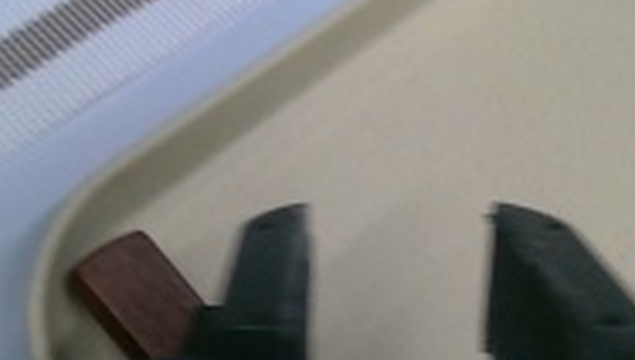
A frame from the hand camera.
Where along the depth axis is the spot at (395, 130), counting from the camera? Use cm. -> 16.8 cm.
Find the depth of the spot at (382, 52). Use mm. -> 178 mm.
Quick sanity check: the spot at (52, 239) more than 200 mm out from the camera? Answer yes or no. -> No.
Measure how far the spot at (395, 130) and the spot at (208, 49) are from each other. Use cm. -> 4.7 cm.
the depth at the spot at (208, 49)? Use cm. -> 17.3 cm.
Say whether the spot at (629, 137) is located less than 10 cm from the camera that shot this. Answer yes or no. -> No.
